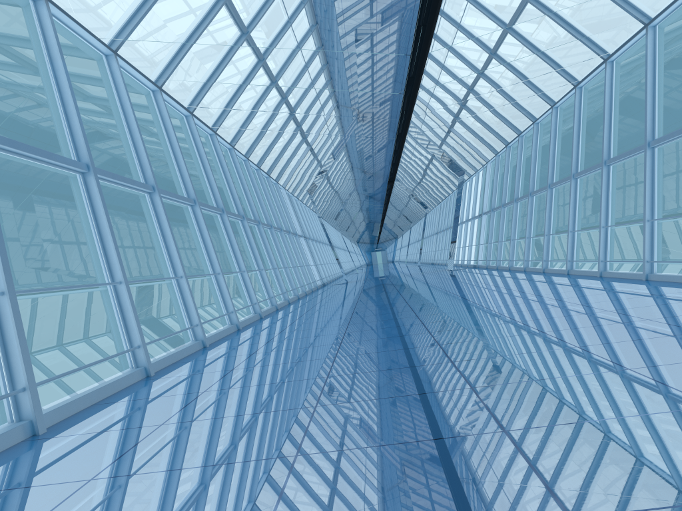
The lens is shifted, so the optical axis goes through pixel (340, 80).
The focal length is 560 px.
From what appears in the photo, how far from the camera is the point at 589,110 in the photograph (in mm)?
33667

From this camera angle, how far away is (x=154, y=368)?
5927mm

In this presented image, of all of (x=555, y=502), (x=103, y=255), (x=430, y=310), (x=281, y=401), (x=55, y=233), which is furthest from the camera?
(x=55, y=233)

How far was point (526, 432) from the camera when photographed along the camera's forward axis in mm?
2647

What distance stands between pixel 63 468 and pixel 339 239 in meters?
42.6

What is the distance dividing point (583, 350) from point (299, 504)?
3.04m

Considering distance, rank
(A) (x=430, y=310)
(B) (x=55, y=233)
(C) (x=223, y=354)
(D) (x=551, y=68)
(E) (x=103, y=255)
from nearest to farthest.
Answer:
(E) (x=103, y=255) → (C) (x=223, y=354) → (A) (x=430, y=310) → (D) (x=551, y=68) → (B) (x=55, y=233)

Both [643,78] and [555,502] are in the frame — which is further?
[643,78]

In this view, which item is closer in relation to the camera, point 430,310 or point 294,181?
point 430,310

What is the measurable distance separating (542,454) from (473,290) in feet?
33.0

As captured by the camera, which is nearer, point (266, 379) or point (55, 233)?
point (266, 379)

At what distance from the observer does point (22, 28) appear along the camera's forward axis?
43901 mm

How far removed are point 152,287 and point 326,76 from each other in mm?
20980

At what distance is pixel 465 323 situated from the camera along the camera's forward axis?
22.4ft

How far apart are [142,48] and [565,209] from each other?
2577 cm

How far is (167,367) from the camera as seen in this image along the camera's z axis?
616 centimetres

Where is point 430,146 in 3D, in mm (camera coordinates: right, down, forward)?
(2576, 1922, 16216)

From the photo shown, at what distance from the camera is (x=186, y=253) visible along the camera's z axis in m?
24.4

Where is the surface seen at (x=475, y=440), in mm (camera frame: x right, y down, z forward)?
(630, 1683, 2633)

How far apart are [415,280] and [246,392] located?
16.4m

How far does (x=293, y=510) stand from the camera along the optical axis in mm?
2107

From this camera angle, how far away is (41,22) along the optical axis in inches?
276

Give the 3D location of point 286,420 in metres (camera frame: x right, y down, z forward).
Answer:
(-0.33, 2.05, 3.40)
